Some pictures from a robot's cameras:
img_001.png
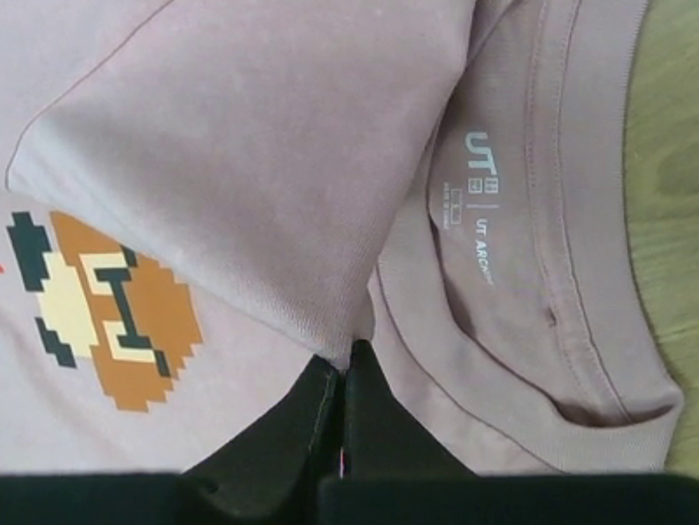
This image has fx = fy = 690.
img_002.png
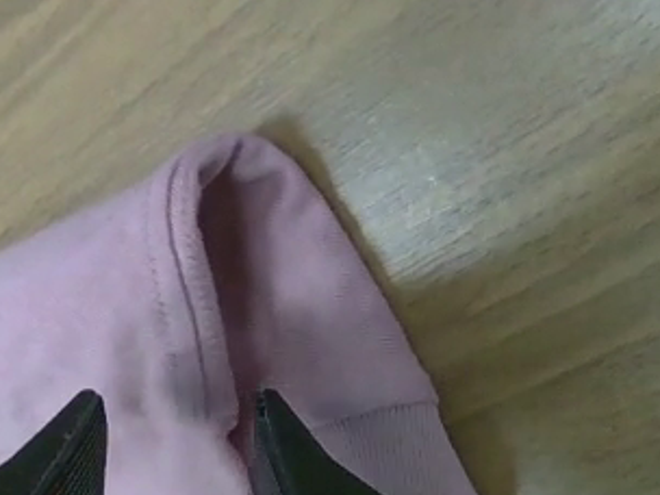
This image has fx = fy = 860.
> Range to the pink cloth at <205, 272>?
15.2 cm
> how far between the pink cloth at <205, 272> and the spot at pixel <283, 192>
2.1 cm
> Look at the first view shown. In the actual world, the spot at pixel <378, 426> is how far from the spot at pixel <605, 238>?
14.1 cm
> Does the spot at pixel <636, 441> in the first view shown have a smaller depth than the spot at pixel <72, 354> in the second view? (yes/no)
no
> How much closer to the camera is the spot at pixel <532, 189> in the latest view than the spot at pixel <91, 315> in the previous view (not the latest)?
18.7 cm
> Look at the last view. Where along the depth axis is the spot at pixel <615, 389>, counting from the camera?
14.7 cm
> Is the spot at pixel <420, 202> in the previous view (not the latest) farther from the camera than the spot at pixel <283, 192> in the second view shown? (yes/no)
yes
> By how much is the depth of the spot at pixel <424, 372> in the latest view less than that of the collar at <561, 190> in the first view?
5.3 cm
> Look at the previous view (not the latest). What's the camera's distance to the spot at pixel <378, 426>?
9.6 cm
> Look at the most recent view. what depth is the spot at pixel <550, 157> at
14.6 cm
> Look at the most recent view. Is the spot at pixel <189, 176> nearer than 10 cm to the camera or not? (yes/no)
no
